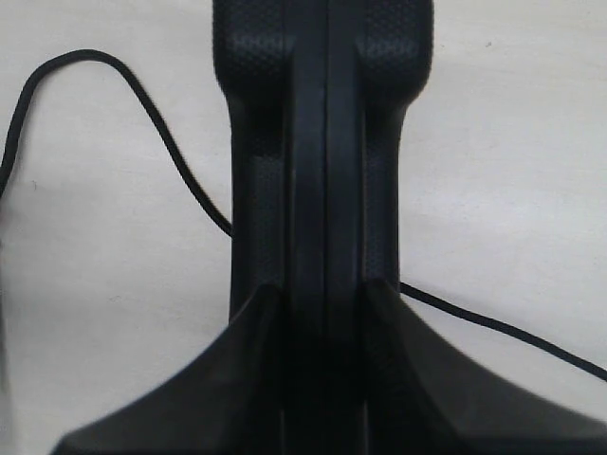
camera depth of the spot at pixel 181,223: 33.7 centimetres
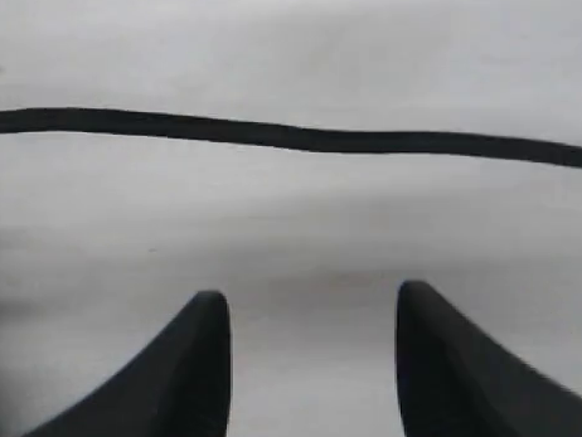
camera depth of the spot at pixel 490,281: 19.6 centimetres
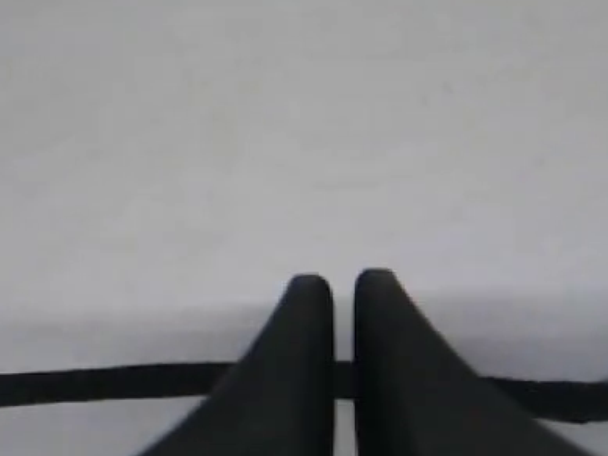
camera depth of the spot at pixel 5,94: 17.6 centimetres
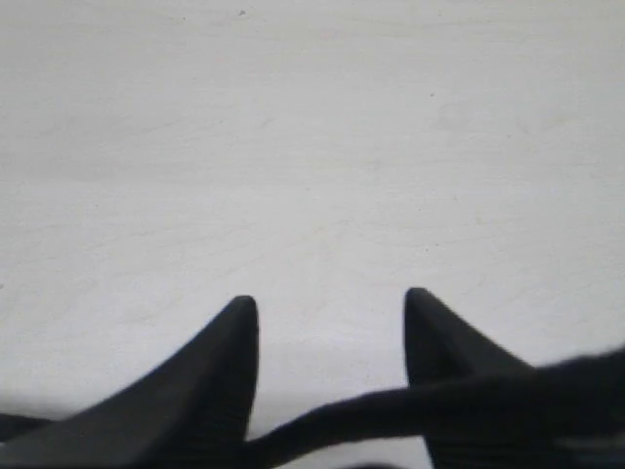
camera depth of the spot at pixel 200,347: 8.9 centimetres
